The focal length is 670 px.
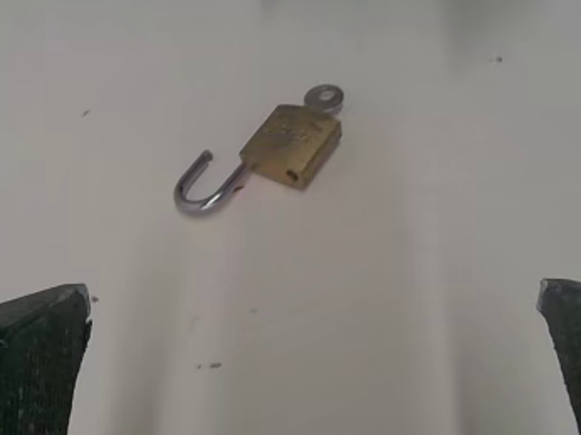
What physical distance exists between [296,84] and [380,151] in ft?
0.129

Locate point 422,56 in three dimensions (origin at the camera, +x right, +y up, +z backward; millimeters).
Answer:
(40, 49, -207)

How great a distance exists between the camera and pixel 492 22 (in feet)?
0.692

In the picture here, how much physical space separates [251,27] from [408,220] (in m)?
0.097

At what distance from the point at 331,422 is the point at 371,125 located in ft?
0.289

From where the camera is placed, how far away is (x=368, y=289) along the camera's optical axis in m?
0.166

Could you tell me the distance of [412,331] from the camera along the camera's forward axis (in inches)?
6.20

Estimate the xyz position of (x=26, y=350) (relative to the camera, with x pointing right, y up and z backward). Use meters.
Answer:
(-0.031, -0.016, -0.076)

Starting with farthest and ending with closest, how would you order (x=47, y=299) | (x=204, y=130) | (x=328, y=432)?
(x=204, y=130) → (x=328, y=432) → (x=47, y=299)

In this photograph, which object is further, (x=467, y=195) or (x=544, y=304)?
(x=467, y=195)

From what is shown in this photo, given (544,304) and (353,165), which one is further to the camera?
(353,165)

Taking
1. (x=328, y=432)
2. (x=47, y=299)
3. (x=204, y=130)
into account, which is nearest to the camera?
(x=47, y=299)

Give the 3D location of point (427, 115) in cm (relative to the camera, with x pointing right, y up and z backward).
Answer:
(3.9, 2.9, -19.3)

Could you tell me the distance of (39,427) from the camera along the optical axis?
7.9cm

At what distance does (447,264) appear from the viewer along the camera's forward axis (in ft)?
0.544

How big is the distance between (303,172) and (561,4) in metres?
0.101

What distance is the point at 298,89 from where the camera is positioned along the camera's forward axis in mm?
209

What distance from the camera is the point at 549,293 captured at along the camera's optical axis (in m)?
0.100

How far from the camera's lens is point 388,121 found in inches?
7.67

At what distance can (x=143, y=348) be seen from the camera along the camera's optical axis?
16.6 centimetres

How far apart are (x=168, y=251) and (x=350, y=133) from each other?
63 mm

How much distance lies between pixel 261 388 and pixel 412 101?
95 mm

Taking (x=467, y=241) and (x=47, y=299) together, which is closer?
(x=47, y=299)
